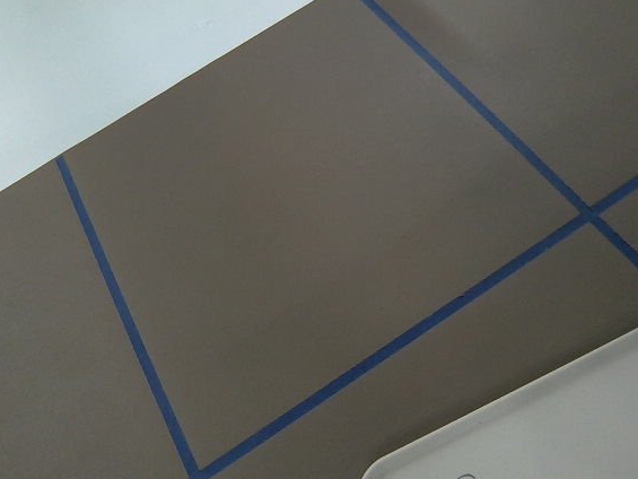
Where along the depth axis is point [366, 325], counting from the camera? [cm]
45.3
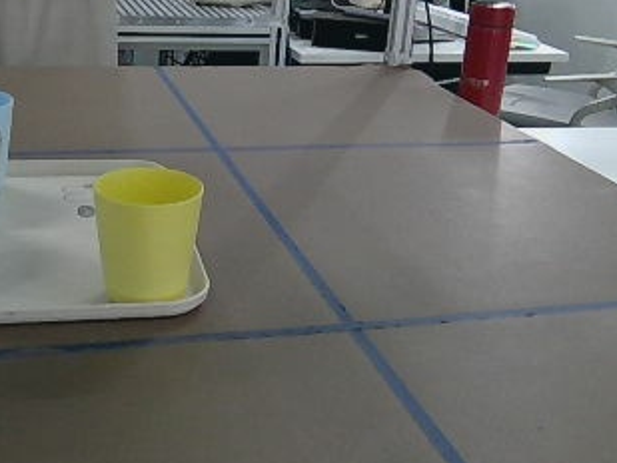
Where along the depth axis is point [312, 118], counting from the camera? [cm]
114.5
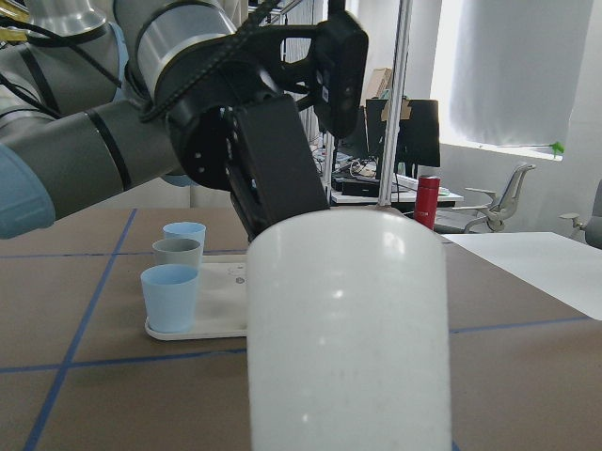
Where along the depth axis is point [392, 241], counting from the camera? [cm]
16.2
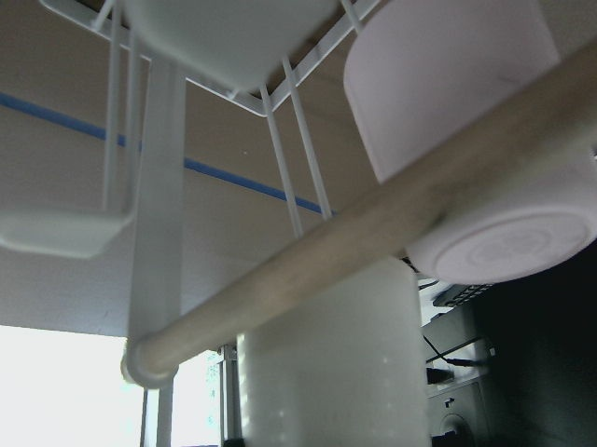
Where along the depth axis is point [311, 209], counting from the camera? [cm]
38.8
